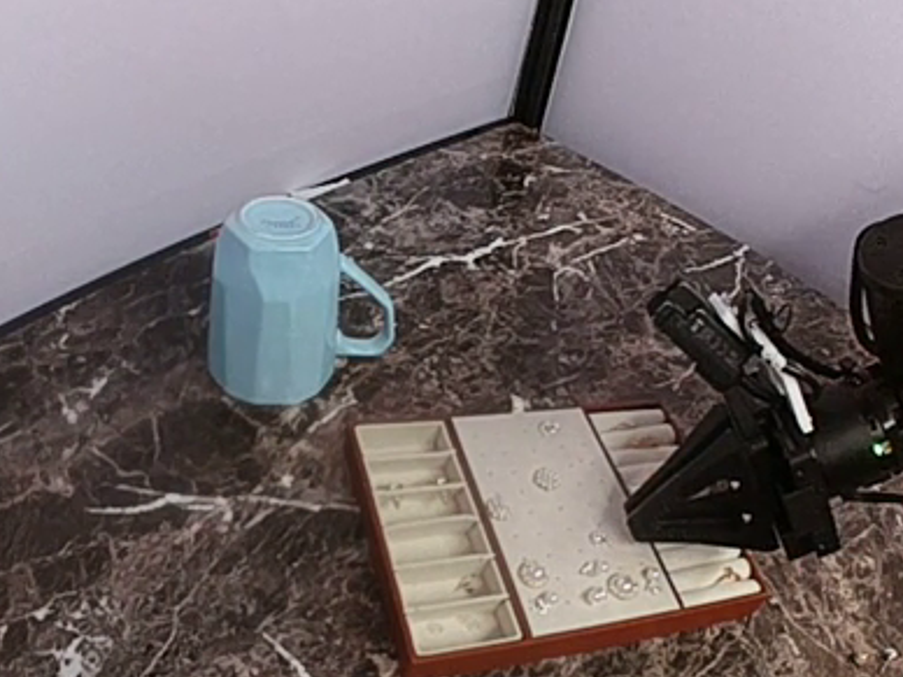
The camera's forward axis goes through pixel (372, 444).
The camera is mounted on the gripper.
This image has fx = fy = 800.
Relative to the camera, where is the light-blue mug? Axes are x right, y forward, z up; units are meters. (-0.055, 0.457, 0.060)
